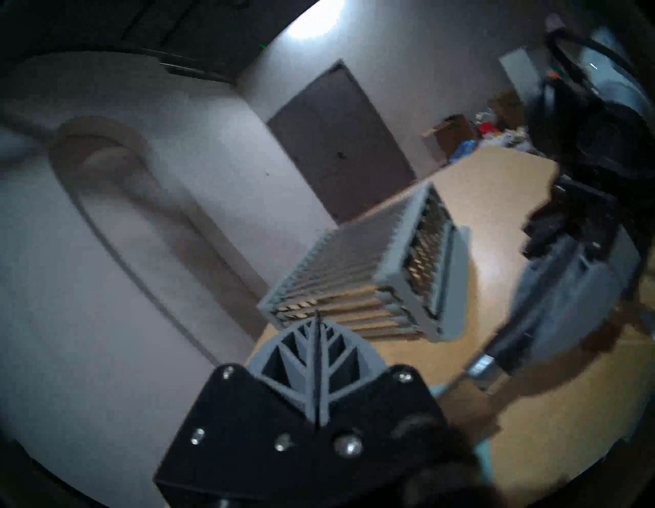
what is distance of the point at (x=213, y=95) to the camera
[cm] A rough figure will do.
321
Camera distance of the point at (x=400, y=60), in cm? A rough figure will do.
314
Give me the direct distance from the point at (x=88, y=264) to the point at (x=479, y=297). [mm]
1492
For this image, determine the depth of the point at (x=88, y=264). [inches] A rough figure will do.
40
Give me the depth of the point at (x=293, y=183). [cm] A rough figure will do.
389
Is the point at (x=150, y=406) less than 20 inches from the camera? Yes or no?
no
